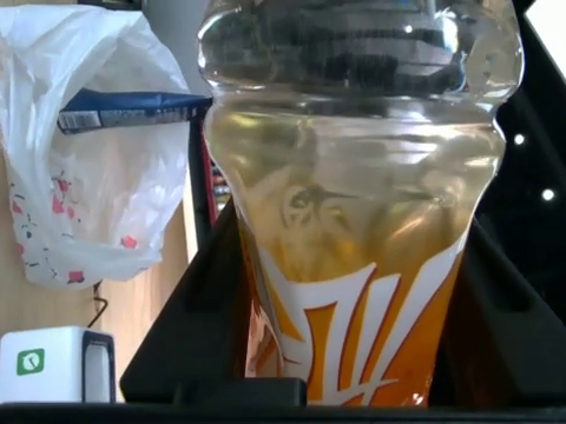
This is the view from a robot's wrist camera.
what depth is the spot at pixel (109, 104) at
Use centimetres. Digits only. 44.7
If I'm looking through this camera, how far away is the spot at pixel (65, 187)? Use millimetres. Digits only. 526
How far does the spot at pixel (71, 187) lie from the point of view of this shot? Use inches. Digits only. 21.5
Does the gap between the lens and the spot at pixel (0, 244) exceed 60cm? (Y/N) N
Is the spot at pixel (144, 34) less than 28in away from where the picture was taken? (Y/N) Y
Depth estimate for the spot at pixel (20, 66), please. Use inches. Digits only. 11.0
